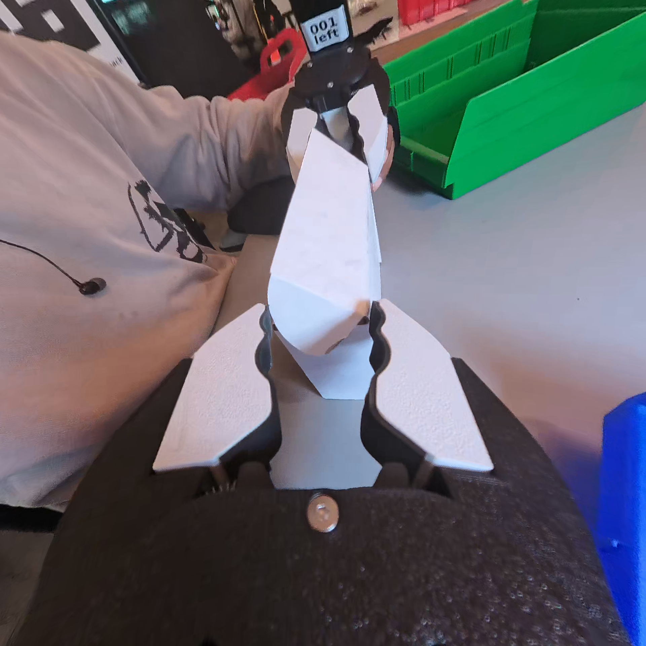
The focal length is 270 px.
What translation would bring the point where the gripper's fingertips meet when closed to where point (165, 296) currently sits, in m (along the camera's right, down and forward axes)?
(-0.180, -0.022, 0.167)

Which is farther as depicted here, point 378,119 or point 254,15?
point 254,15

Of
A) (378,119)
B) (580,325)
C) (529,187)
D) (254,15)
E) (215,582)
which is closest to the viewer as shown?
(215,582)

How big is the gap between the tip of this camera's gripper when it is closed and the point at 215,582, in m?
0.114

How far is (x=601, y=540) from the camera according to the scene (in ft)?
0.383

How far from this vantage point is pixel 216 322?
32.4cm

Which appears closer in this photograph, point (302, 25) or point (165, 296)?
point (302, 25)

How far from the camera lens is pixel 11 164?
0.226 metres

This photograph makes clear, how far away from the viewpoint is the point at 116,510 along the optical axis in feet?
0.175

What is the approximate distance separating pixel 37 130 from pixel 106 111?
0.324 feet

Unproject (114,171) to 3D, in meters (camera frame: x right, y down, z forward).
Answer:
(-0.236, -0.172, 0.308)

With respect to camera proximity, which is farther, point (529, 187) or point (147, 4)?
point (147, 4)

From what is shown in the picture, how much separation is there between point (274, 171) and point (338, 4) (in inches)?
8.96

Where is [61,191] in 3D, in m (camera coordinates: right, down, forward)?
(-0.243, -0.122, 0.251)

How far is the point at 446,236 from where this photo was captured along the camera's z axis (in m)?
0.296

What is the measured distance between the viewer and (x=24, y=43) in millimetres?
276

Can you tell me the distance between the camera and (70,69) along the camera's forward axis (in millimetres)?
297

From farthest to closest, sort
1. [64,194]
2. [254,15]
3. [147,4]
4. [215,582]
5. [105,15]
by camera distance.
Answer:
[254,15] > [147,4] > [105,15] > [64,194] > [215,582]

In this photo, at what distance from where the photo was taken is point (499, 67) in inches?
16.32

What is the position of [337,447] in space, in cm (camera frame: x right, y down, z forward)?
(1.1, 9.3, 20.3)

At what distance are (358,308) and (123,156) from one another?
37.2cm

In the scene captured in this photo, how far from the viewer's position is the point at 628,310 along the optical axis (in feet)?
0.656

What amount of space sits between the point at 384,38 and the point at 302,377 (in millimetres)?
842

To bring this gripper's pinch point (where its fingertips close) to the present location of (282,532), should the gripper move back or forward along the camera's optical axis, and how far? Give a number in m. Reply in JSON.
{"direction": "back", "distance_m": 0.097}

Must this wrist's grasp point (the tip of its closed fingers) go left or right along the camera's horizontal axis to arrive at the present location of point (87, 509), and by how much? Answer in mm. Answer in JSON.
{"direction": "left", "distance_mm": 46}

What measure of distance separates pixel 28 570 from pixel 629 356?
68.33 inches

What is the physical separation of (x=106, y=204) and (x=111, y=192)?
0.020m
